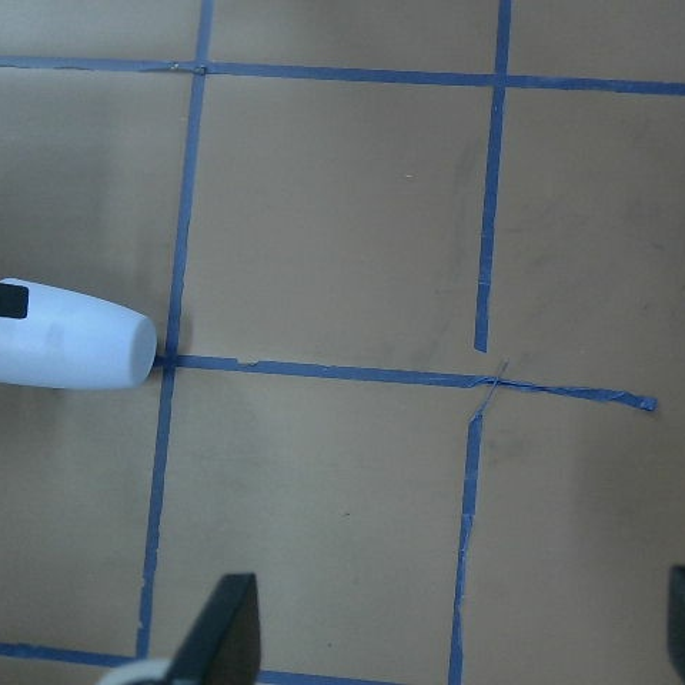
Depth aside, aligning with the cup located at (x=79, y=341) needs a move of 0.247 meters left and 0.028 meters up.
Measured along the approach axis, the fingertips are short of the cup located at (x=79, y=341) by 0.306 meters.
